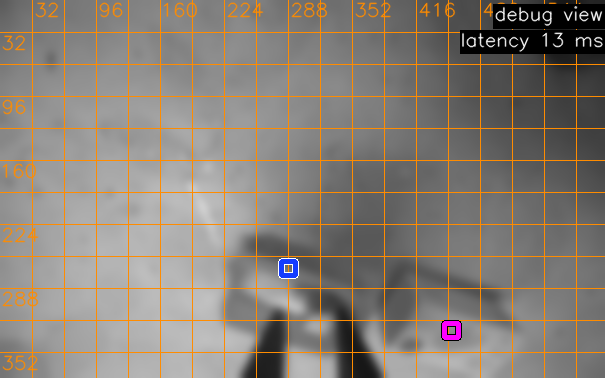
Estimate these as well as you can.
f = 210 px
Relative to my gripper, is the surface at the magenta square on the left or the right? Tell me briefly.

The surface at the magenta square? right.

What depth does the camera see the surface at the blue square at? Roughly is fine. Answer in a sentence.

I'd say 4 inches.

